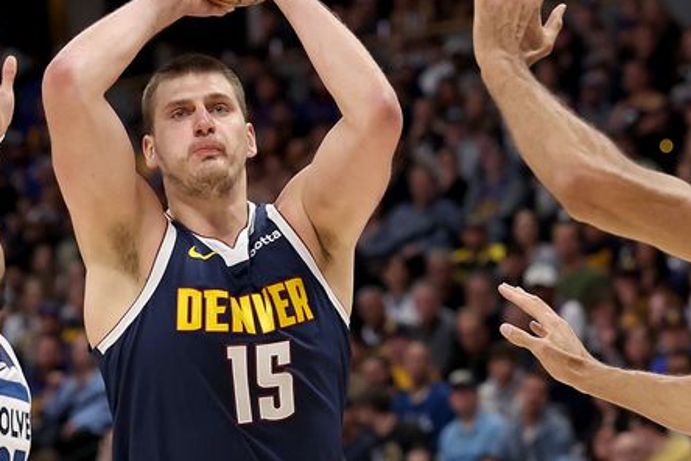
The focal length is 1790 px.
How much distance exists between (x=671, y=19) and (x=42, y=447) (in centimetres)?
618

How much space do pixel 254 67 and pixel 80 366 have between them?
4.88 metres

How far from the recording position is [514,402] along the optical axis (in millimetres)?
11339

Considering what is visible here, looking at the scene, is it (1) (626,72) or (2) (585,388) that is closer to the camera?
(2) (585,388)

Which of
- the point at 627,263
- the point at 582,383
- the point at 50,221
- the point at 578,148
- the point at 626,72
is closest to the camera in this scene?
the point at 578,148

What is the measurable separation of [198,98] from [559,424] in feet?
21.8

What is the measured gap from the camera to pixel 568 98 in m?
15.2

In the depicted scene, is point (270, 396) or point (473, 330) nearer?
point (270, 396)

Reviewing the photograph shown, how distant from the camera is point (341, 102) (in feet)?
15.4

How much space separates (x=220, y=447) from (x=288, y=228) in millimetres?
631

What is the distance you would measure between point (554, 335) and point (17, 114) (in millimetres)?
15885

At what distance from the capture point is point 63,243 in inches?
673

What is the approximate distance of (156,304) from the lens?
4.54 m

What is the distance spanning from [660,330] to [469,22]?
6.69m

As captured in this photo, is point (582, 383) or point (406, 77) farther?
point (406, 77)

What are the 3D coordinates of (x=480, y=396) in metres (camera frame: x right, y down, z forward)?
(0.87, 1.07, 11.51)

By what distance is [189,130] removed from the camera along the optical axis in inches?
186

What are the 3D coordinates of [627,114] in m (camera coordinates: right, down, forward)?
(2.21, -0.91, 14.00)

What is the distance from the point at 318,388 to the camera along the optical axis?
15.0ft

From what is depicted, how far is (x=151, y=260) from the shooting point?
4.61 metres

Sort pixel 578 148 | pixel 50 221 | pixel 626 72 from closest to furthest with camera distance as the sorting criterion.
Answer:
pixel 578 148
pixel 626 72
pixel 50 221

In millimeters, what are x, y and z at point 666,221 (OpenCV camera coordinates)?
(707, -19, 3938)

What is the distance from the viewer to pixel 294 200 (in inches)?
189
